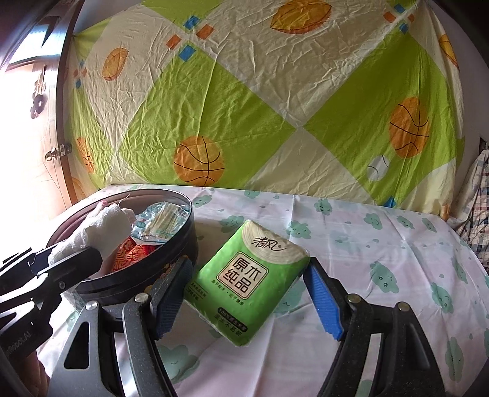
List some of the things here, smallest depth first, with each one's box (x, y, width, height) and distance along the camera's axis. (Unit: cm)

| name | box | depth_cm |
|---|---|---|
| round black bin | [47, 189, 151, 121] | 13.4 |
| clear plastic wrapper | [131, 202, 59, 43] | 23.4 |

